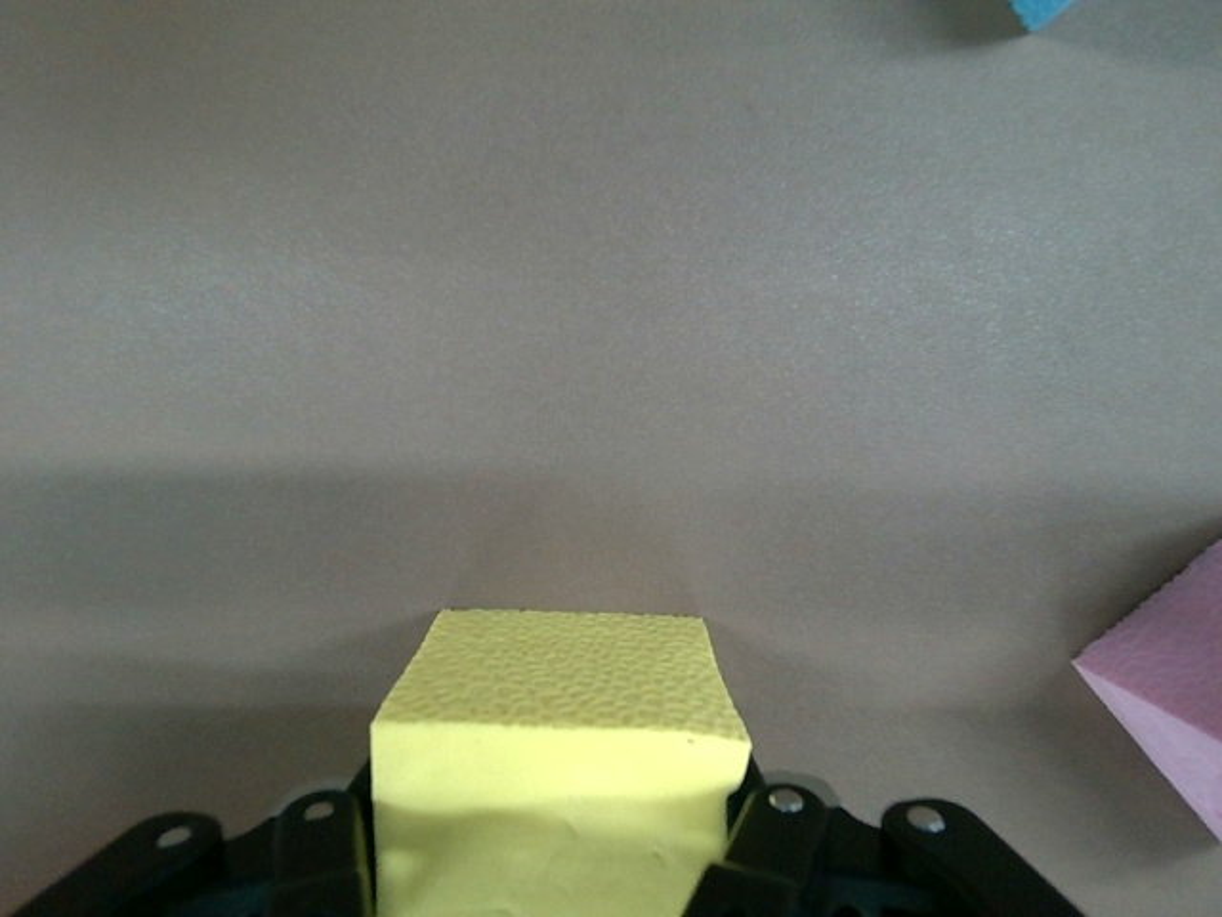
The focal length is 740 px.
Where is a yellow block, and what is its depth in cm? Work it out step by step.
Position in the image: (562, 753)
Edge pixels: (373, 764), (745, 764)
Apparent span = 745 - 373 = 372 px
Actual span: about 5.6 cm
Distance = focal length * actual span / apparent span = 740 * 5.6 / 372 = 11.1 cm
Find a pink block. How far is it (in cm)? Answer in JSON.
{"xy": [1156, 667], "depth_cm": 15.6}
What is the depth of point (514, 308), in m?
0.165
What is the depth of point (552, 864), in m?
0.110
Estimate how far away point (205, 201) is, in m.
0.161
